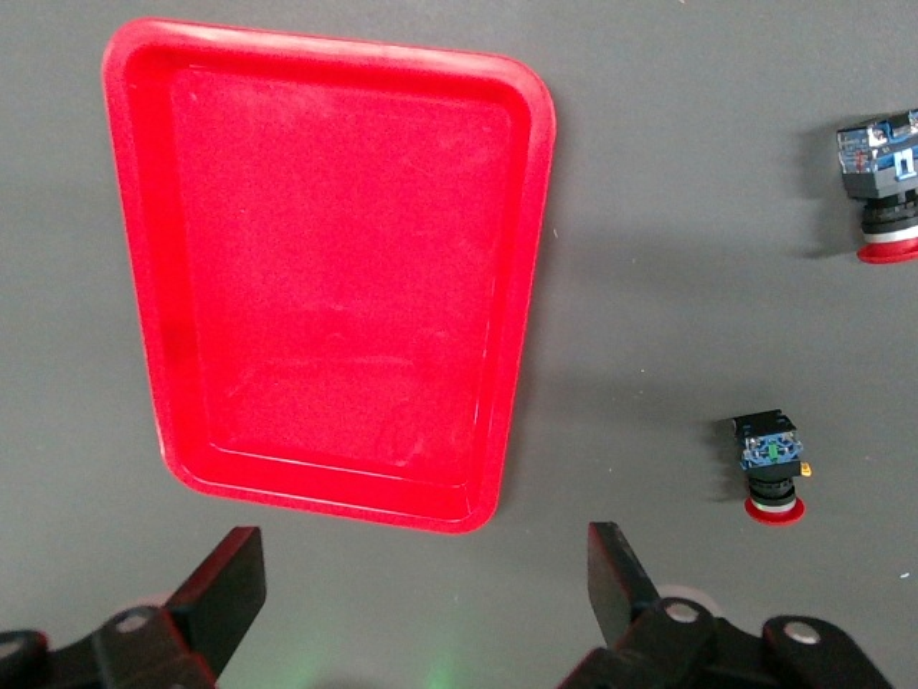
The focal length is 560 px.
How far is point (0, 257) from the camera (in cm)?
40.9
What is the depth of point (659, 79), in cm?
31.5
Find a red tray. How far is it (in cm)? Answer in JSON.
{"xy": [333, 200], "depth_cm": 36.3}
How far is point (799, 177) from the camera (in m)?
0.328
